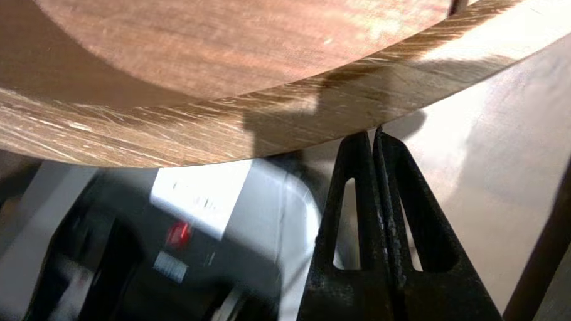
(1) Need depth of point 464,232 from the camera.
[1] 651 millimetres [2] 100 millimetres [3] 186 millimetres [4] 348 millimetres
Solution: [1] 651 millimetres
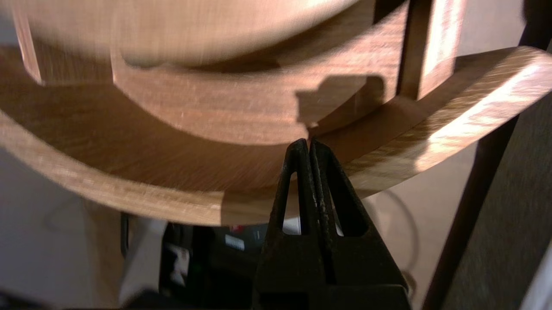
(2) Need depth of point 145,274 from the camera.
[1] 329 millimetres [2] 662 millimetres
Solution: [2] 662 millimetres
